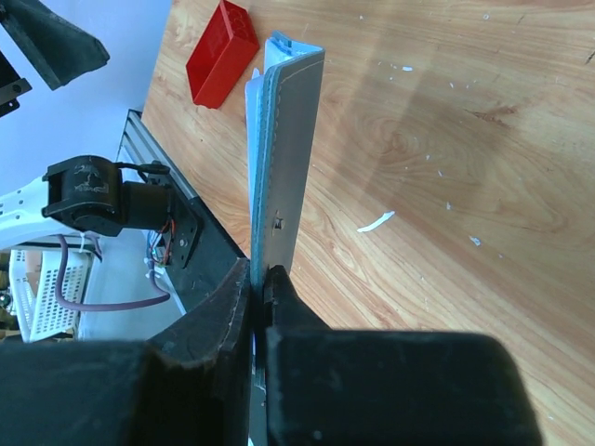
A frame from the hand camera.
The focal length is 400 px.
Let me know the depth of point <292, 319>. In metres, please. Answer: It's roughly 0.091 m from the lens.
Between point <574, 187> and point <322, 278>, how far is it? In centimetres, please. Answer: Around 17.8 cm.
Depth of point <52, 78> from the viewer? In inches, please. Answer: 10.4 in or so.
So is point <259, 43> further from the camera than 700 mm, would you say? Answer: No
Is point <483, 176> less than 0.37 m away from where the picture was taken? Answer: Yes
